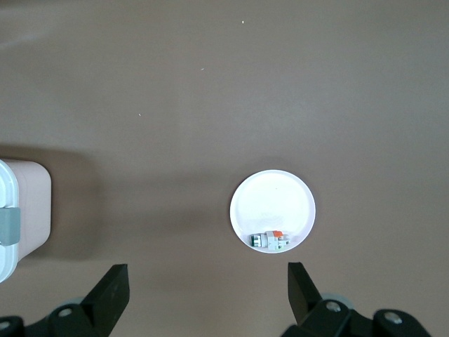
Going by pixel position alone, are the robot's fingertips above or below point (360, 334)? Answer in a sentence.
The robot's fingertips appear above point (360, 334) in the camera image.
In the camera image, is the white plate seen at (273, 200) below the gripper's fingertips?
No.
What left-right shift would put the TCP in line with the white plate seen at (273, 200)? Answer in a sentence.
To be in line with the white plate seen at (273, 200), the fingertips should slide 120 millimetres to the right.
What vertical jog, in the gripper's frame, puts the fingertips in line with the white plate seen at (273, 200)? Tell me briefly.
The gripper should go 58 millimetres down.
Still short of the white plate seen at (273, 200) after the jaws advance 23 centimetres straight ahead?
yes
